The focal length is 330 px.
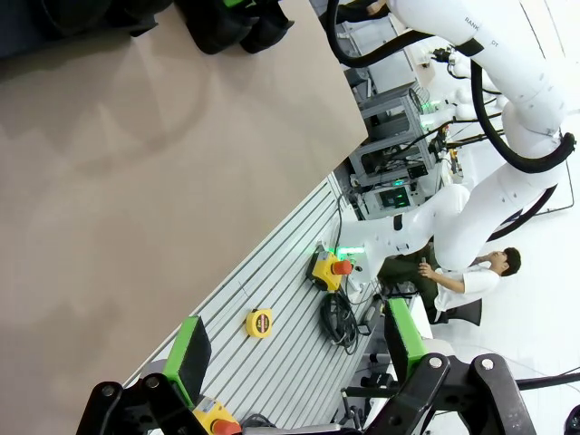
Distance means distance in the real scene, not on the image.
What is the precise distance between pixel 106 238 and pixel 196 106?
0.796 feet

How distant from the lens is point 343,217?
1025mm

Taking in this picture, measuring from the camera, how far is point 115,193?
348 mm

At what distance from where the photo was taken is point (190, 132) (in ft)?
1.474

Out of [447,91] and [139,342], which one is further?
[447,91]

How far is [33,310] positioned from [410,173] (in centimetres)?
305.2

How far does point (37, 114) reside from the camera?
0.273 m

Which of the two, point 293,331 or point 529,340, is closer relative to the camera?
point 293,331

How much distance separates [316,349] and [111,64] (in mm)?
790

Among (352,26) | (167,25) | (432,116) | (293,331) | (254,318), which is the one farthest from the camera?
(352,26)

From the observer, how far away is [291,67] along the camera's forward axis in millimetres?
692

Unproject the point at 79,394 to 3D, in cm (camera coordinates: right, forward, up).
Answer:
(-22.4, 26.5, -18.2)

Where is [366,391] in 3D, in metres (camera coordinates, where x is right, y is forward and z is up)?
(0.169, 0.652, -0.374)

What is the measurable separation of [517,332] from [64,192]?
9.994ft

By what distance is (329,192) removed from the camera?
100.6cm

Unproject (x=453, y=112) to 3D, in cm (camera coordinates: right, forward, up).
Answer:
(159.1, 282.4, 107.5)

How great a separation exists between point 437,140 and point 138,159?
9.419 ft

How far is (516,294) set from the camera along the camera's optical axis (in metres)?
2.495

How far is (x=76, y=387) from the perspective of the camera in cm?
26.6

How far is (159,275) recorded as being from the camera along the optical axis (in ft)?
1.243

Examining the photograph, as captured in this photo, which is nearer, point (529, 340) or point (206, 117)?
point (206, 117)

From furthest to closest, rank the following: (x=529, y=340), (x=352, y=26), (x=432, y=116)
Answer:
(x=352, y=26), (x=432, y=116), (x=529, y=340)

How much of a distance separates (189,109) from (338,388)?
0.836 meters
